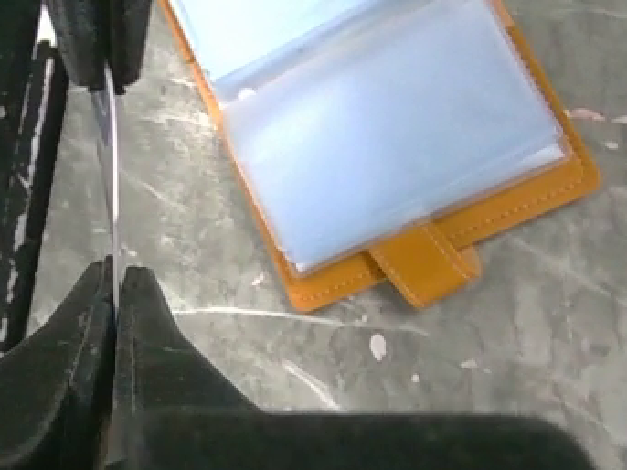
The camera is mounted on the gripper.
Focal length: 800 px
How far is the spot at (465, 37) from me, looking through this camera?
10.4 inches.
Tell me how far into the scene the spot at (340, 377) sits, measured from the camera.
The spot at (340, 377) sits about 11.0 inches away.
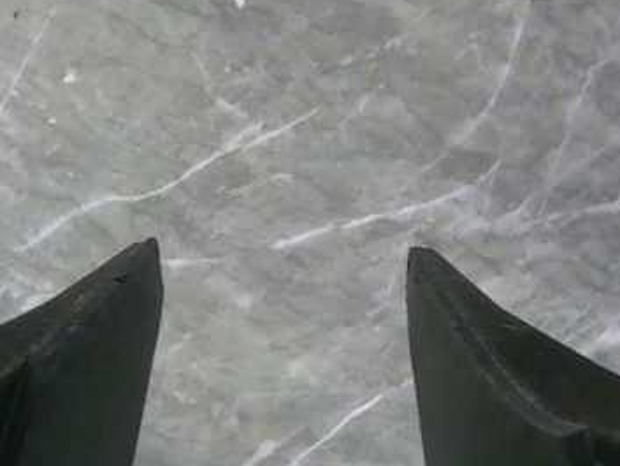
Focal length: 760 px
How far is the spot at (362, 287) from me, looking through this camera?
12.5 inches.
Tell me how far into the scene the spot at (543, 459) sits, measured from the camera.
The spot at (543, 459) sits about 2.5 inches away.
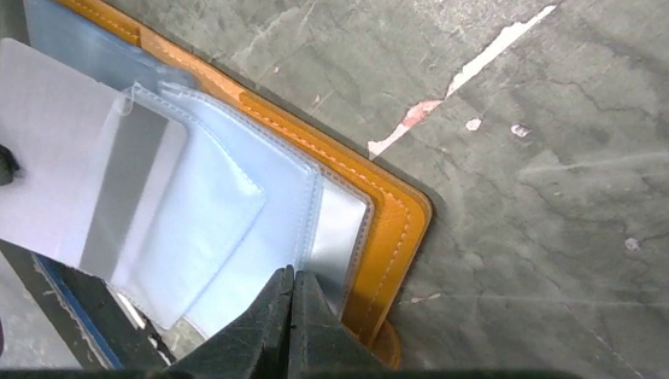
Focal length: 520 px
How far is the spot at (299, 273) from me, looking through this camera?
5.4 inches.
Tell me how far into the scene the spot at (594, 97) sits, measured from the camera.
The spot at (594, 97) sits about 3.6 inches away.
